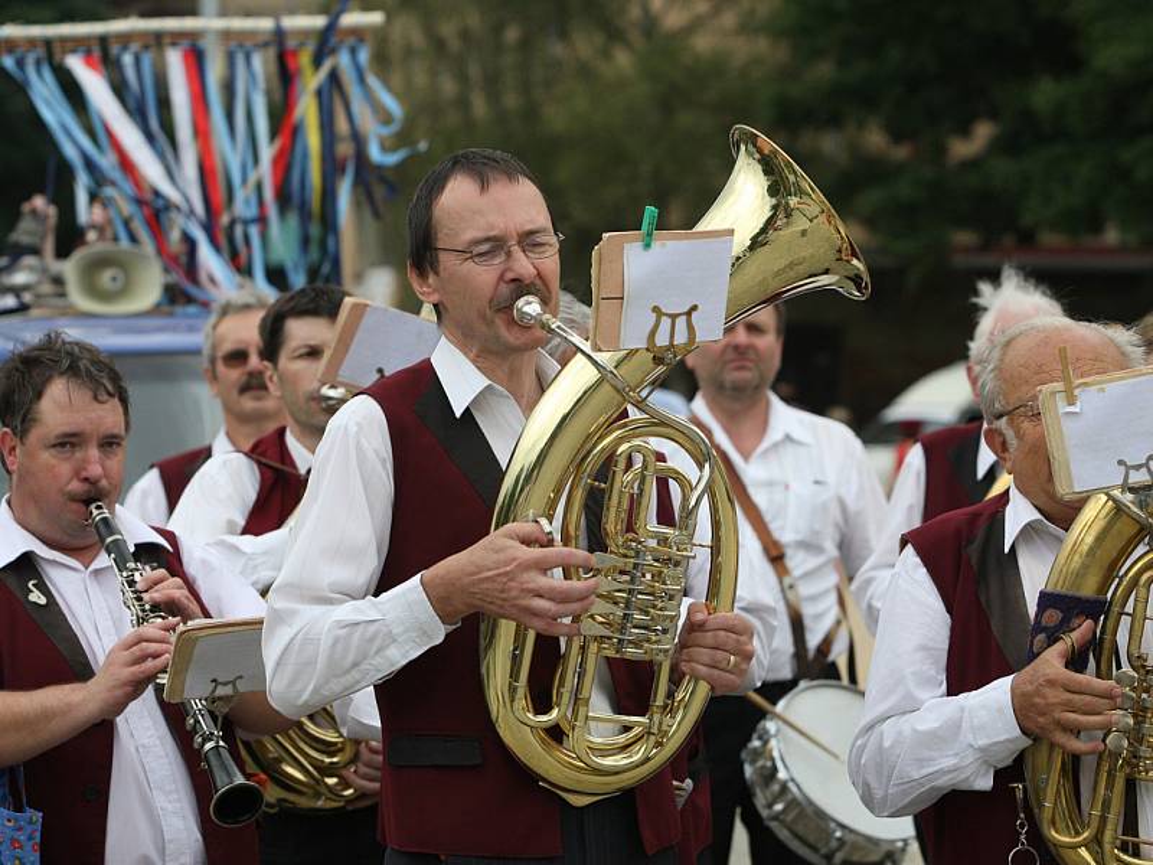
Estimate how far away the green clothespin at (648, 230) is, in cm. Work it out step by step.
Edge pixels: (652, 205), (645, 249)
Physical span ≈ 6.9 cm
Span in the image = √((652 - 645)² + (249 - 205)²) = 45 px
Focal length ≈ 3850 px
Depth = focal length · physical span / span in the image = 3850 · 6.9 / 45 = 590.3 cm
